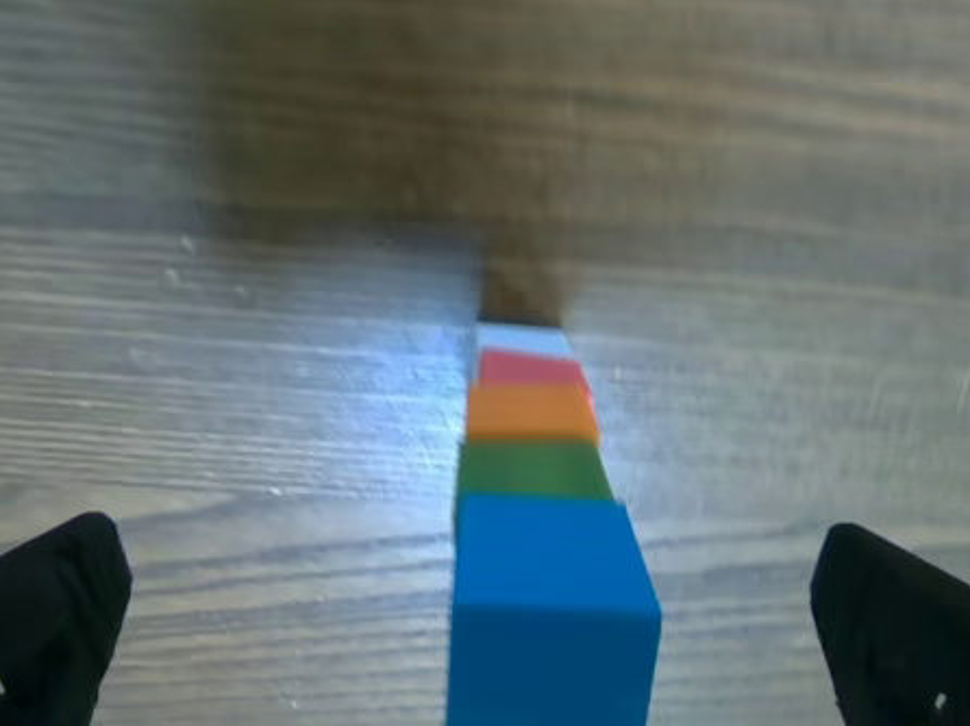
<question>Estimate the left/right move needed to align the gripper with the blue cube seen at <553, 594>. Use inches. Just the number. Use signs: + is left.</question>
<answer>-0.4</answer>
